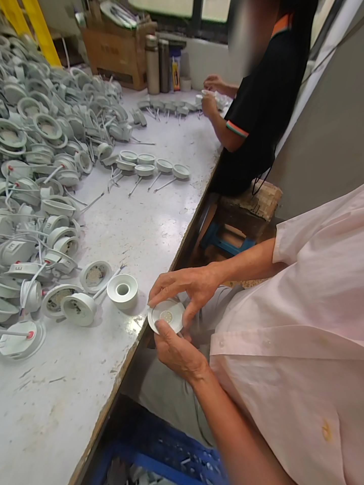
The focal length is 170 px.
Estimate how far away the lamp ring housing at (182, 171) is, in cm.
66.3
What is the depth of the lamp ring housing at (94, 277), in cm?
39.7
